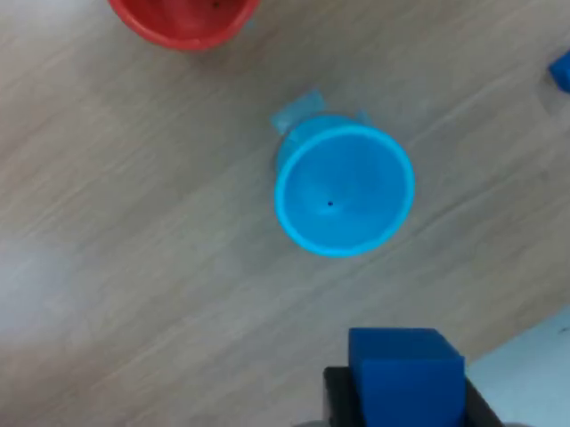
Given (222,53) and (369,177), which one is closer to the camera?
(222,53)

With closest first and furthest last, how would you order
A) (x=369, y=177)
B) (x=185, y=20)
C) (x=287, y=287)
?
(x=185, y=20) < (x=369, y=177) < (x=287, y=287)

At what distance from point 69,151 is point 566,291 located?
468 millimetres

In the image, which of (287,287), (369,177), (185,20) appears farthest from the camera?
(287,287)

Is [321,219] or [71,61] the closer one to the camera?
[71,61]

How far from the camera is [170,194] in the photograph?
444 millimetres

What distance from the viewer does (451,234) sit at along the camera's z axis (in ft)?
1.61

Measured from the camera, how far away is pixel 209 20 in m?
0.39

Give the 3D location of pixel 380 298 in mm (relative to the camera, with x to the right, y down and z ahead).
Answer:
(90, 78, 508)

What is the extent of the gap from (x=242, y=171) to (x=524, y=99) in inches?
9.32

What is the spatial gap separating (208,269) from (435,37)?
26.4 centimetres

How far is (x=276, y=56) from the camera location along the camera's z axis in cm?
41.1

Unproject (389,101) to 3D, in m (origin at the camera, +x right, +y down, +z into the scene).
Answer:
(0.084, -0.091, 0.435)

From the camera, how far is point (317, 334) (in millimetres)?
516

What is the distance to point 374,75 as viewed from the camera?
425 mm

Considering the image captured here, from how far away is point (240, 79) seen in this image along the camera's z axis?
0.41m

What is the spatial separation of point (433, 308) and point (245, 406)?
0.21 metres

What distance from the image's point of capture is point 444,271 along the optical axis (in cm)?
50.5

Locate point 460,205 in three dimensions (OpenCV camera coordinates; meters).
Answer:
(0.154, -0.009, 0.479)

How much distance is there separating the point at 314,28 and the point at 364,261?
0.21m

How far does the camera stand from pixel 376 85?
0.43 m

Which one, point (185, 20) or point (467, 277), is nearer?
point (185, 20)

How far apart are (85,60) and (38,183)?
0.342 feet
